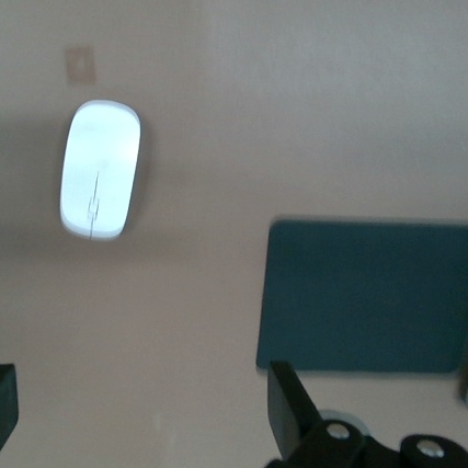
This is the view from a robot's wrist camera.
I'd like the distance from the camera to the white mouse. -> 0.348 m
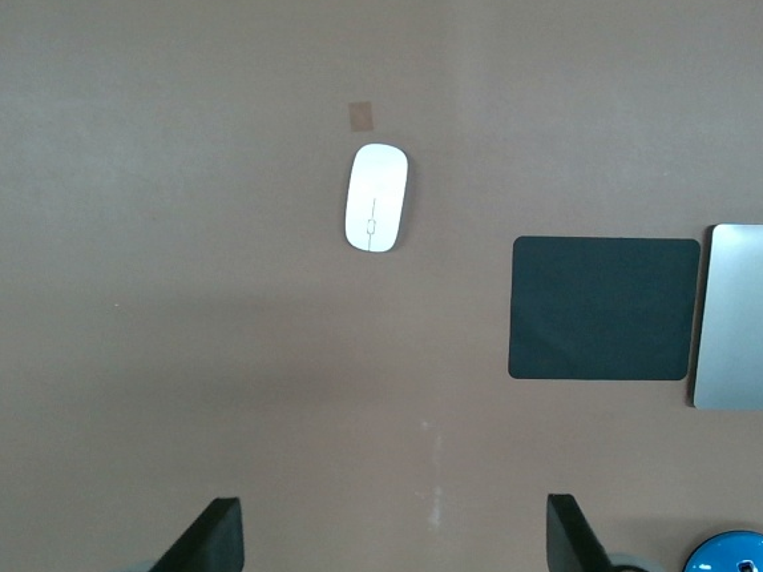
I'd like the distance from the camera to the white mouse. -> 0.541 m
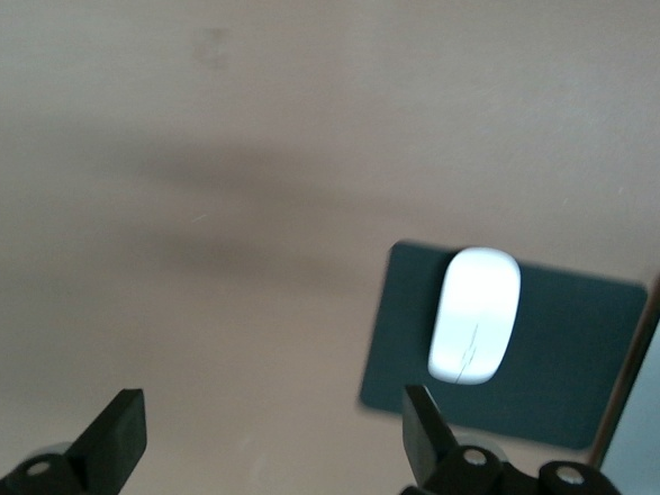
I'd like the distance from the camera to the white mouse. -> 0.337 m
